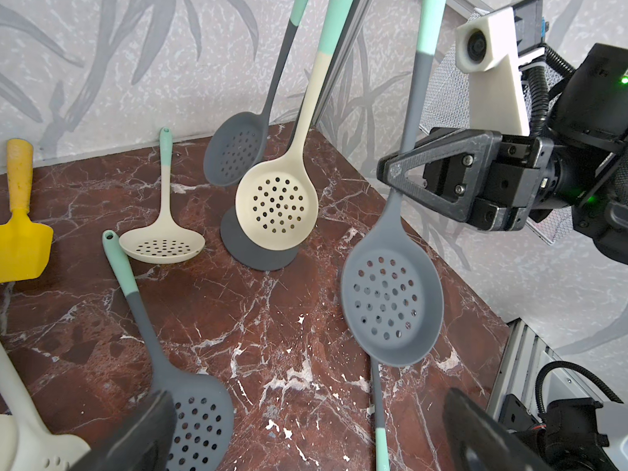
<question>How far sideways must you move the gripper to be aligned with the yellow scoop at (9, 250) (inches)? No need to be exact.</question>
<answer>left: 14 inches</answer>
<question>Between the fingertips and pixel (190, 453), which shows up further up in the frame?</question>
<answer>the fingertips</answer>
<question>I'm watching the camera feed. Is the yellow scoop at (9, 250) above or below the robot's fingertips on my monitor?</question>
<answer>above</answer>
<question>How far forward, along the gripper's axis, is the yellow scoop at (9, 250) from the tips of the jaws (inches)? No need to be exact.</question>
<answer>approx. 9 inches</answer>
